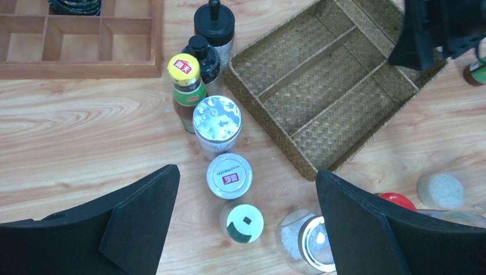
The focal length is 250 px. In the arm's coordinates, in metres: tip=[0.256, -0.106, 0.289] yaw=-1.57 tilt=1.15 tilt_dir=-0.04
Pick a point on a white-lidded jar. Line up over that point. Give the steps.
White-lidded jar: at (230, 173)
Where the gripper would land: (232, 192)
Error right in the picture ≈ -0.004 m
Error up in the picture ≈ 0.025 m
Picture right, in the arm's axes = (cos(yaw), sin(yaw)) = (cos(-1.57), sin(-1.57)) = (0.001, -1.000)
Picture up, in the arm's axes = (-sin(yaw), cos(yaw)) = (1.000, 0.001)
Move = error right · picture right + error up · picture up = -0.004 · (0.001, -1.000) + 0.025 · (1.000, 0.001) = (0.025, 0.004) m
New position = tip + move = (0.256, -0.106) + (0.025, 0.004) = (0.281, -0.102) m
Distance to move = √(0.025² + 0.004²) = 0.025 m
Lined up already (within 0.02 m)? 0.025 ≥ 0.02, so no
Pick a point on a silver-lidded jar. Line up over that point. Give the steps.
Silver-lidded jar: at (216, 116)
Where the gripper would land: (232, 192)
Error right in the picture ≈ -0.023 m
Error up in the picture ≈ 0.082 m
Picture right, in the arm's axes = (cos(yaw), sin(yaw)) = (cos(-1.57), sin(-1.57)) = (0.001, -1.000)
Picture up, in the arm's axes = (-sin(yaw), cos(yaw)) = (1.000, 0.001)
Move = error right · picture right + error up · picture up = -0.023 · (0.001, -1.000) + 0.082 · (1.000, 0.001) = (0.082, 0.023) m
New position = tip + move = (0.256, -0.106) + (0.082, 0.023) = (0.338, -0.083) m
Distance to move = √(0.082² + 0.023²) = 0.085 m
Lined up already (within 0.02 m)? 0.085 ≥ 0.02, so no
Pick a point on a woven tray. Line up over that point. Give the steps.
Woven tray: at (314, 82)
Where the gripper would land: (232, 192)
Error right in the picture ≈ 0.157 m
Error up in the picture ≈ 0.221 m
Picture right, in the arm's axes = (cos(yaw), sin(yaw)) = (cos(-1.57), sin(-1.57)) = (0.001, -1.000)
Picture up, in the arm's axes = (-sin(yaw), cos(yaw)) = (1.000, 0.001)
Move = error right · picture right + error up · picture up = 0.157 · (0.001, -1.000) + 0.221 · (1.000, 0.001) = (0.221, -0.157) m
New position = tip + move = (0.256, -0.106) + (0.221, -0.157) = (0.477, -0.263) m
Distance to move = √(0.221² + (-0.157)²) = 0.271 m
Lined up already (within 0.02 m)? 0.271 ≥ 0.02, so no
